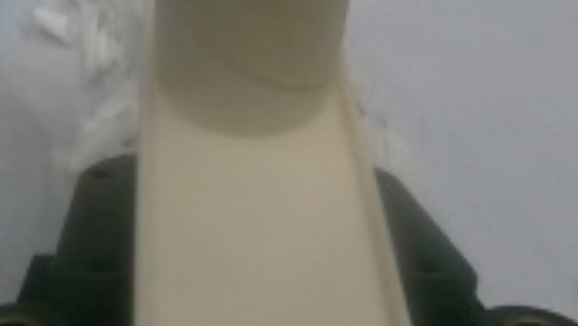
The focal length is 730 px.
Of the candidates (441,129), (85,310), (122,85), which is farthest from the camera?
(441,129)

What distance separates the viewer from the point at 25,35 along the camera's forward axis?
0.679ft

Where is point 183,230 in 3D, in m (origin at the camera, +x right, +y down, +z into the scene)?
(-0.012, 0.008, 0.084)

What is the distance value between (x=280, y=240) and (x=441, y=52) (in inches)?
6.94

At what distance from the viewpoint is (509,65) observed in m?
0.25

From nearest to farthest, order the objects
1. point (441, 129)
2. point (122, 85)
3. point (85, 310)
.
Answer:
point (85, 310)
point (122, 85)
point (441, 129)

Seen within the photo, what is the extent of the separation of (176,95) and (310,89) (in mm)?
18

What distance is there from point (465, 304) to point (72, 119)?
139 millimetres

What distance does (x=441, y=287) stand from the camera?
0.281ft

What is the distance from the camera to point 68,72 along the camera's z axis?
7.99 inches

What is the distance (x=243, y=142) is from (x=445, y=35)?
0.570 ft

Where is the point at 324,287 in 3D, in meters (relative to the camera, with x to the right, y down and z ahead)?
(0.004, 0.014, 0.081)

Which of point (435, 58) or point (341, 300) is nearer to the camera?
point (341, 300)

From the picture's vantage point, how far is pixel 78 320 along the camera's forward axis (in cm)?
7.7

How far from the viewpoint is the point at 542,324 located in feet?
0.25

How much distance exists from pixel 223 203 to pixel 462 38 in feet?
0.61

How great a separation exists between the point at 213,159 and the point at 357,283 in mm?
24

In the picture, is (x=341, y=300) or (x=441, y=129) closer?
(x=341, y=300)

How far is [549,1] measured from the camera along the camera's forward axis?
27.9 centimetres

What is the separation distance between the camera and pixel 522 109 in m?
0.24

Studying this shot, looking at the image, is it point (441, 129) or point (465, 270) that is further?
point (441, 129)

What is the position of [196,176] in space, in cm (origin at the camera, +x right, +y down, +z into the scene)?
(-1.2, 0.2, 8.9)

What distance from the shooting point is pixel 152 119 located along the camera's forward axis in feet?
0.31
